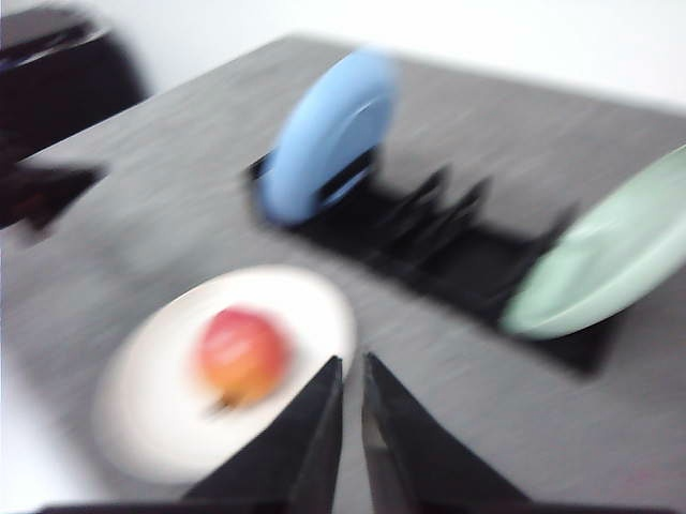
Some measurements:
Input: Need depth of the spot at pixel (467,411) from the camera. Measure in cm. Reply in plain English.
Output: The camera's distance to the spot at pixel (467,411) comes out to 38.7 centimetres.
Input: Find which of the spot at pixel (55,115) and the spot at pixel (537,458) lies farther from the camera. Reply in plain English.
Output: Of the spot at pixel (55,115) and the spot at pixel (537,458), the more distant from the viewpoint is the spot at pixel (55,115).
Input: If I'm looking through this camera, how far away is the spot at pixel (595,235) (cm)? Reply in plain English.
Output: The spot at pixel (595,235) is at a depth of 45.4 centimetres.
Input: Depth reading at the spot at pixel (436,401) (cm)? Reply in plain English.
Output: Relative to the camera, the spot at pixel (436,401) sits at a depth of 39.7 centimetres.
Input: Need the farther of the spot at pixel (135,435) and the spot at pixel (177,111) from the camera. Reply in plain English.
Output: Of the spot at pixel (135,435) and the spot at pixel (177,111), the one with the larger depth is the spot at pixel (177,111).
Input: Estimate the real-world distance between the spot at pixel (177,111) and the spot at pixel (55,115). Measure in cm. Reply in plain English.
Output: The distance from the spot at pixel (177,111) to the spot at pixel (55,115) is 94.4 centimetres.
